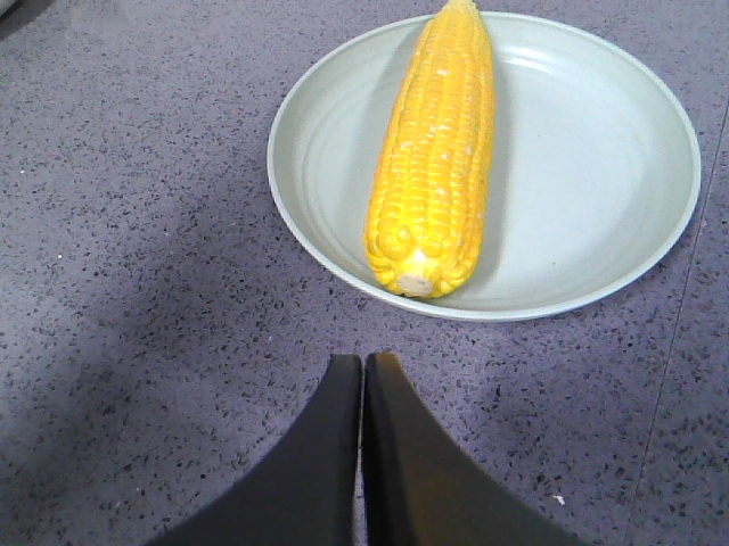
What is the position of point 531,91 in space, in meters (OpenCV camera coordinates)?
(0.086, -0.089, 0.304)

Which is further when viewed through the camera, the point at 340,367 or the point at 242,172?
the point at 242,172

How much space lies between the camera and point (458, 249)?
0.213 m

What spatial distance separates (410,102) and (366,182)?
1.87 inches

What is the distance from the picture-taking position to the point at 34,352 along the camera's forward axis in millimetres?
242

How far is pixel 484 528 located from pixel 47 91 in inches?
14.61

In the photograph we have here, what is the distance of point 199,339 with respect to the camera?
0.240 m

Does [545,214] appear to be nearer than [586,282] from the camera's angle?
No

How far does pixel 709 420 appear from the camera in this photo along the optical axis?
0.687 feet

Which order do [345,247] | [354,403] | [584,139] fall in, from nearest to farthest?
[354,403]
[345,247]
[584,139]

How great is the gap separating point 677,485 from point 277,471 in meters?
0.178

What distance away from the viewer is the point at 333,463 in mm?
78

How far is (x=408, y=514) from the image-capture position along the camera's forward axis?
6.5 centimetres

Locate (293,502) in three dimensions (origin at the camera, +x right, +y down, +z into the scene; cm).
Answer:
(-0.9, 2.9, 6.7)

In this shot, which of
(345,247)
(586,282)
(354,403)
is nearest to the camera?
(354,403)

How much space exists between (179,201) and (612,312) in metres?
0.208

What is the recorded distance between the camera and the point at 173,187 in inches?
11.44

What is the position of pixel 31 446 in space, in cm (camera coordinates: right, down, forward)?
(-13.2, 7.3, 22.0)

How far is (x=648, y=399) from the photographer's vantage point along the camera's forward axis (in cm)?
21.5

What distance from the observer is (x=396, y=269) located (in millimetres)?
219

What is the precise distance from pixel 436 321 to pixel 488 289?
25 millimetres

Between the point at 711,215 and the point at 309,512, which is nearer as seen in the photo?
the point at 309,512
